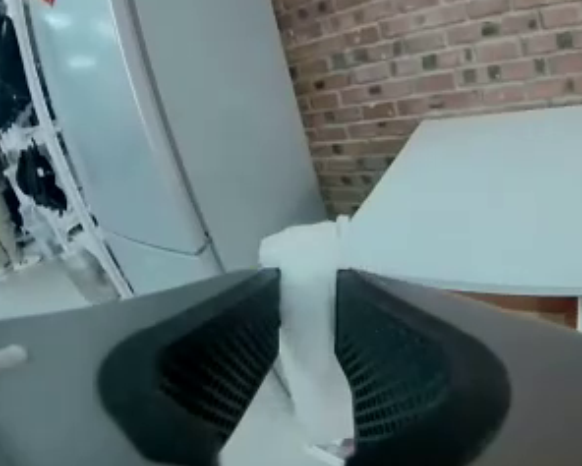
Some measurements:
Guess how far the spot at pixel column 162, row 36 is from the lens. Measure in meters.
0.464 m

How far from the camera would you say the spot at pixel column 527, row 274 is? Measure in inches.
11.0 in

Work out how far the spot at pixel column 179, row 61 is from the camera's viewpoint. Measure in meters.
0.512 m

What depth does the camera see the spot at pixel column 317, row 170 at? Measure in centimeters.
109.3 cm

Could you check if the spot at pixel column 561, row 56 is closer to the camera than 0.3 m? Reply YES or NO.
NO

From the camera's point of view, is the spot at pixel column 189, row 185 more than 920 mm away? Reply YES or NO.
NO

